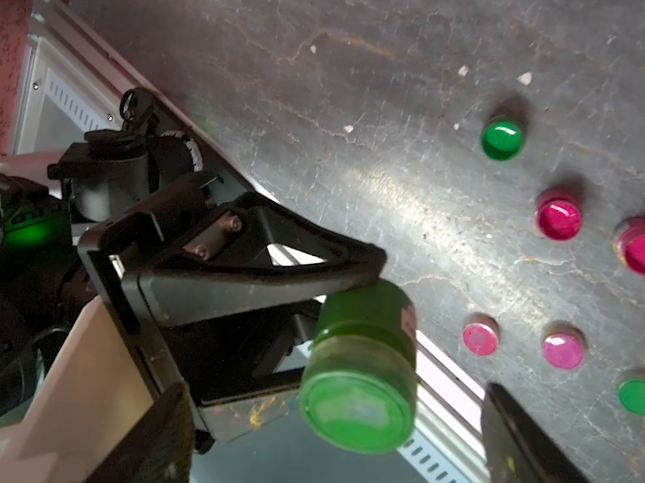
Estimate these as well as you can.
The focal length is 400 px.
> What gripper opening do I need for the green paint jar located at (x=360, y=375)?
It's about 31 mm across.
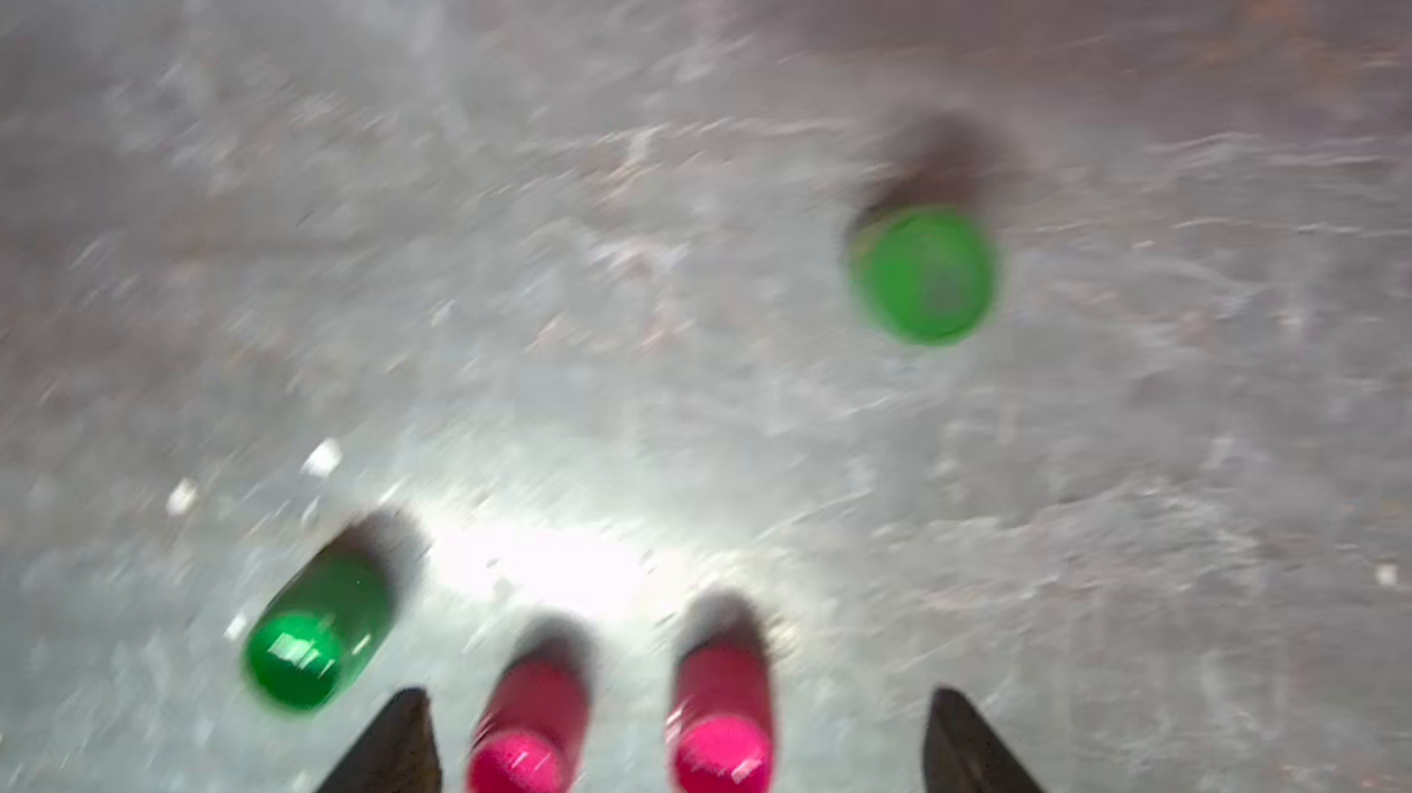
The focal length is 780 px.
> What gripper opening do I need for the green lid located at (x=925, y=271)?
It's about 32 mm across.
